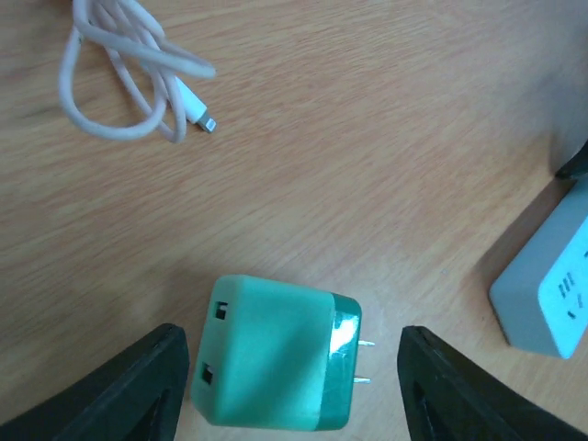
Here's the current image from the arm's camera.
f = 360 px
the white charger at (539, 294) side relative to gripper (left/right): right
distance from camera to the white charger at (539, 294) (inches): 6.9
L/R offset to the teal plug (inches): left: 0.2
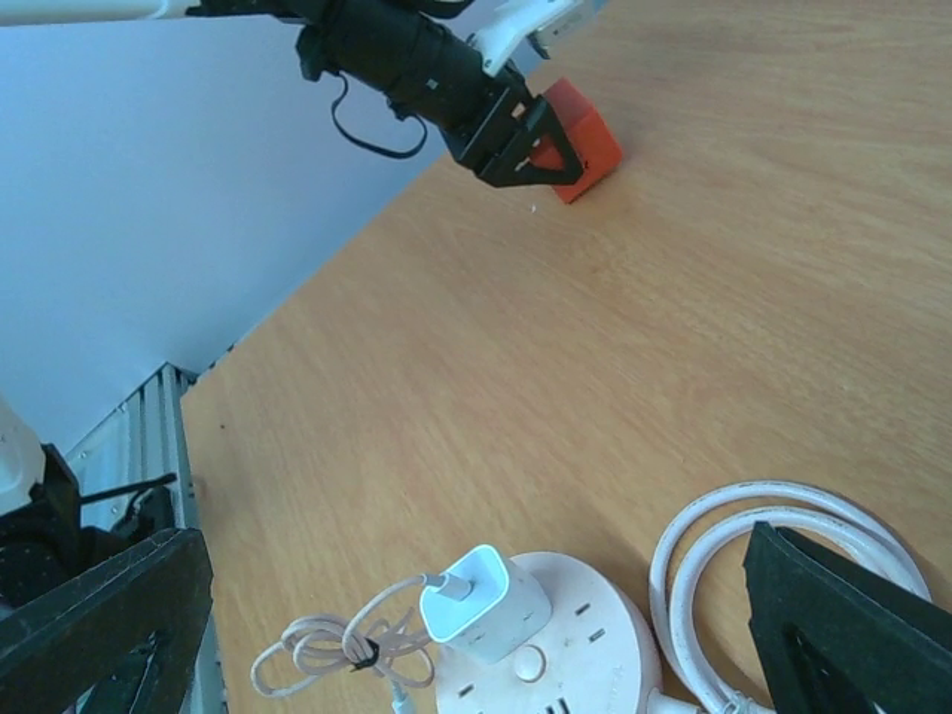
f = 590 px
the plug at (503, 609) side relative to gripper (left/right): right
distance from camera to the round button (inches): 10.0
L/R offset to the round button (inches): right: 0.9
